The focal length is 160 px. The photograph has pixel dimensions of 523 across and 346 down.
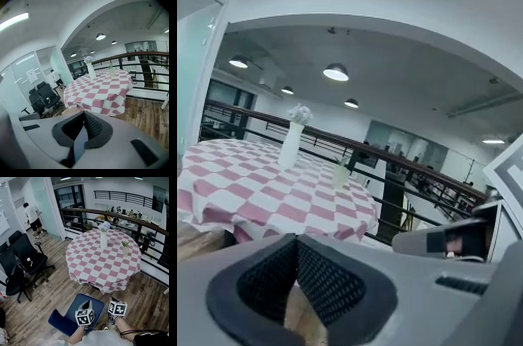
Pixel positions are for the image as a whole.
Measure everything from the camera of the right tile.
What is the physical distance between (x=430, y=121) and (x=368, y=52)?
3701 millimetres

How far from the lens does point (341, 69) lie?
8.956 feet

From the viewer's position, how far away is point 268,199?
1.403 feet

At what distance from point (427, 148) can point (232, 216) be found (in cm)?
758.0

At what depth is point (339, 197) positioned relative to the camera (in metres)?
0.683

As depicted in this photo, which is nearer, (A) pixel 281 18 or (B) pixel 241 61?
(A) pixel 281 18

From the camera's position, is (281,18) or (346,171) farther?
(281,18)

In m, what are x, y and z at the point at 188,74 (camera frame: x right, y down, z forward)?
(-2.047, -1.339, 1.101)

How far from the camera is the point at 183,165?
1.116ft

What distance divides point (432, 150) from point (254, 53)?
7.928m

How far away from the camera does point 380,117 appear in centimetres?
617.7

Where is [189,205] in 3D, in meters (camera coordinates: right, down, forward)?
(-0.465, 0.114, 0.303)

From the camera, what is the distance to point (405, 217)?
588.3 centimetres

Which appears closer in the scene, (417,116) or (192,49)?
(192,49)

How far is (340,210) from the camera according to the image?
0.570m

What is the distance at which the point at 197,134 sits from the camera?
4.638ft

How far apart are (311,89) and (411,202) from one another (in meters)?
5.765
